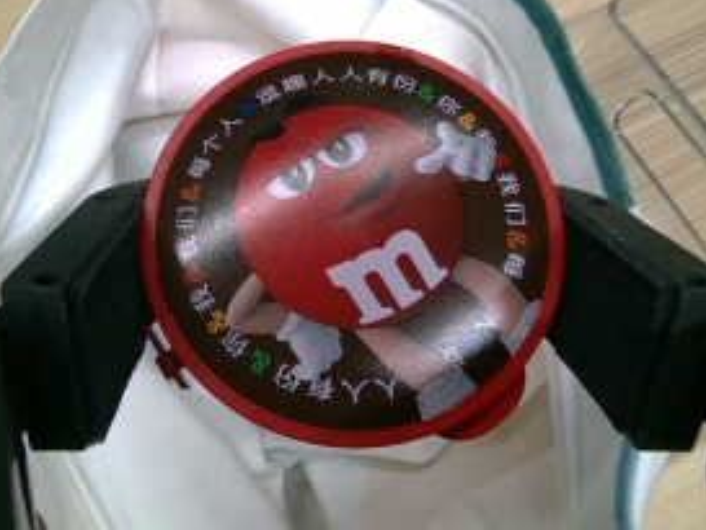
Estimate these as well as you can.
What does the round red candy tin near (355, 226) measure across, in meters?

That'd be about 0.065 m.

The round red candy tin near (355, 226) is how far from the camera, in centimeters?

The camera is 8.5 cm from the round red candy tin near (355, 226).

